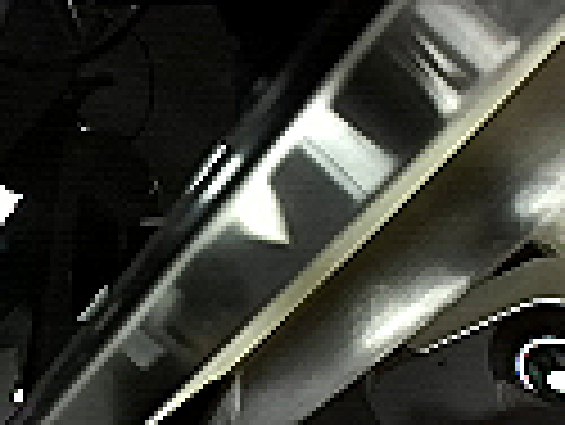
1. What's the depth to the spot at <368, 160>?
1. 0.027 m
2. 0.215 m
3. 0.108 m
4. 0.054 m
3
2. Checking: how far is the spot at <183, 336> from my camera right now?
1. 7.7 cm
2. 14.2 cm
2
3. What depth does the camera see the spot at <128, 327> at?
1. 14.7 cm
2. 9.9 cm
1
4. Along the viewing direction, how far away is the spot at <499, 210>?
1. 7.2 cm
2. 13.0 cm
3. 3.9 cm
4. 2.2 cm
2
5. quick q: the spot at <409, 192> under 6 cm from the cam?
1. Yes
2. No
2
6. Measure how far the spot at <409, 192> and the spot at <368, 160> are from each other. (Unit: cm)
2.0 cm
